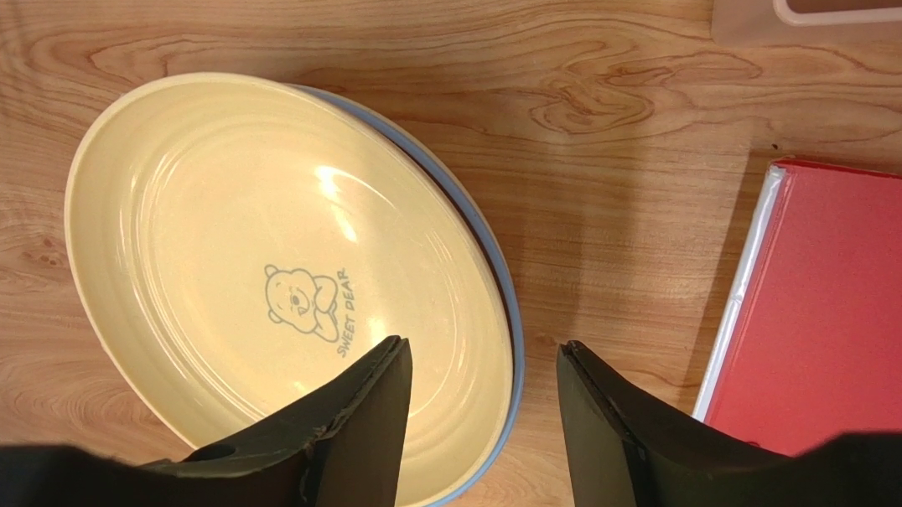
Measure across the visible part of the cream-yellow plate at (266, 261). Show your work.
Actual size ≈ 18.7 cm
Edge pixels: (65, 198), (524, 363)
Size in the image = sqrt((524 - 65)^2 + (363 - 198)^2) = 488 px
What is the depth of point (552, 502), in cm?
27.4
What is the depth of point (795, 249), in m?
0.191
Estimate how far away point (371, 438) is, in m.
0.104
